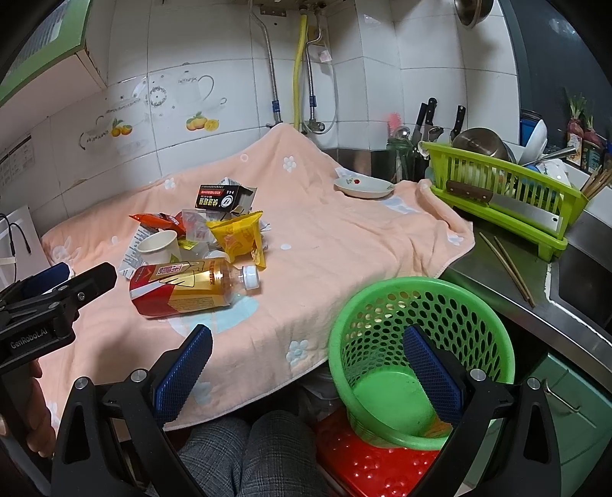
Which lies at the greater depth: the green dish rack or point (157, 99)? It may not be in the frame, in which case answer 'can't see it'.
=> point (157, 99)
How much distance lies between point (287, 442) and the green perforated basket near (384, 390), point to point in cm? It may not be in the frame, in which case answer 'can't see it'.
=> 24.3 cm
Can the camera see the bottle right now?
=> yep
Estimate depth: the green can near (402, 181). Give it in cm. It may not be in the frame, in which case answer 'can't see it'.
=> can't see it
